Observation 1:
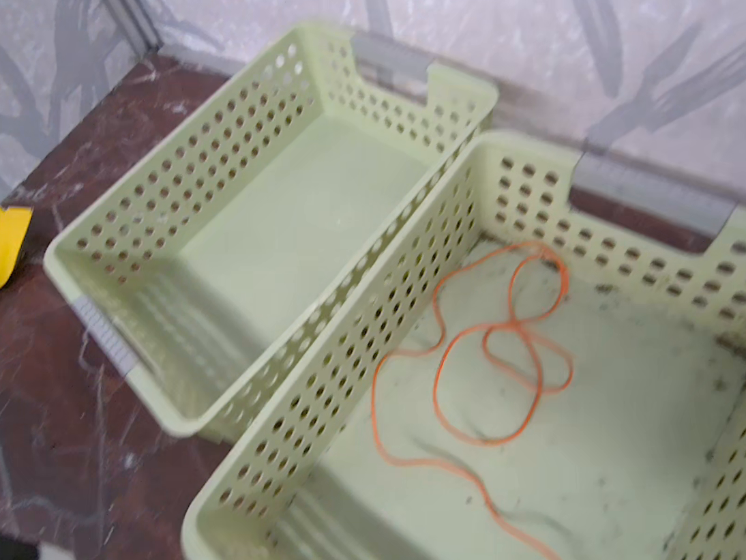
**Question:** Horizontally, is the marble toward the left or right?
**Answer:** left

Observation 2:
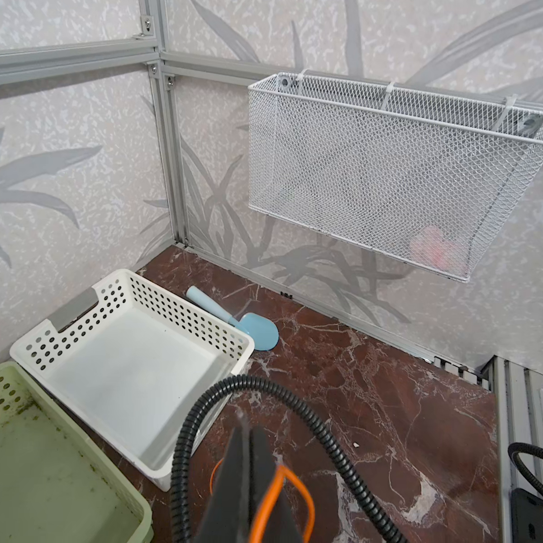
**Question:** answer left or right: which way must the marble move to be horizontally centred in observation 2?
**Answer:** left

